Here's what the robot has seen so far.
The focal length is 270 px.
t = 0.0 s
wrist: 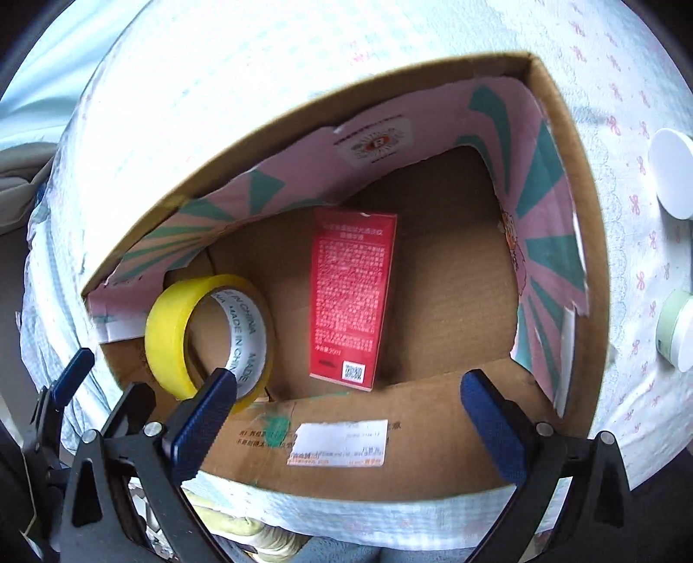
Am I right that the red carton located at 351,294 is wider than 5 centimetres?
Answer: No.
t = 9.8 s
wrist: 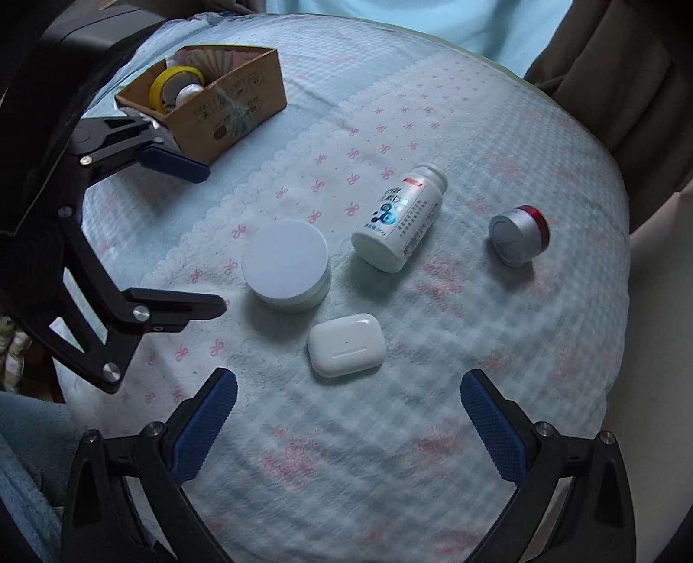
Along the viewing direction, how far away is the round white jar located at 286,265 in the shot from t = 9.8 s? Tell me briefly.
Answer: About 18.6 centimetres from the camera.
